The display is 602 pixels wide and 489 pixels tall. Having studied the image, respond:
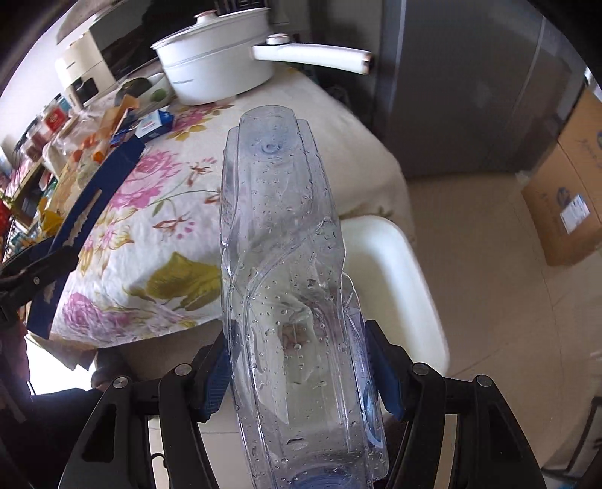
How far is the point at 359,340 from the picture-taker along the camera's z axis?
0.094 m

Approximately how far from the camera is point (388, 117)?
1.215 feet

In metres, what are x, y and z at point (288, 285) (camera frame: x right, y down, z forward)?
(-0.006, 0.009, 0.102)

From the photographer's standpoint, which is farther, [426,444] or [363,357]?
[363,357]

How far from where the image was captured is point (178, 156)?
0.962 feet

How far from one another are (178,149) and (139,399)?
14.42 inches

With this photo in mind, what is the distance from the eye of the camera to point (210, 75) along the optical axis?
279mm

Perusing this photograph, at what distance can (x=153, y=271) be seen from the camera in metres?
0.221

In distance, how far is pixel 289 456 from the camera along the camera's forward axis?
6.6 cm

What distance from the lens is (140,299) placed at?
9.73 inches

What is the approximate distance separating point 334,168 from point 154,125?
0.330 meters

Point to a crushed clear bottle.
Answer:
[282,263]

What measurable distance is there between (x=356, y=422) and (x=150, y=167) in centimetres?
41.3

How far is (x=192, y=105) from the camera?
0.341 meters

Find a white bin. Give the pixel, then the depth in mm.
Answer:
(398, 271), 281 mm

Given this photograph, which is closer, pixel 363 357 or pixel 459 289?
pixel 363 357

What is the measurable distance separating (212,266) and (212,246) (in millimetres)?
39

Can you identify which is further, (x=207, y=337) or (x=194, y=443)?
(x=207, y=337)

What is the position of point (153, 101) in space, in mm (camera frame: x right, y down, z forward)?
(-327, -359, 334)
